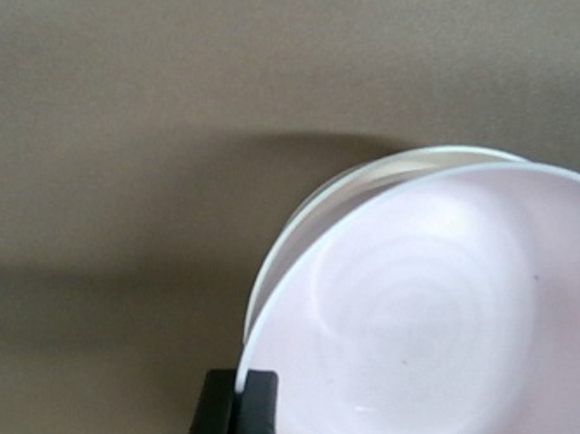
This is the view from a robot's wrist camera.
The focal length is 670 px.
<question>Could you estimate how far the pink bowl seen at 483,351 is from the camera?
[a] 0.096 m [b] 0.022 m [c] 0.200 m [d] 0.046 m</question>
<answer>[c] 0.200 m</answer>
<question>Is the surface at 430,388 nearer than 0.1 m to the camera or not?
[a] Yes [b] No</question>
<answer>[b] No</answer>
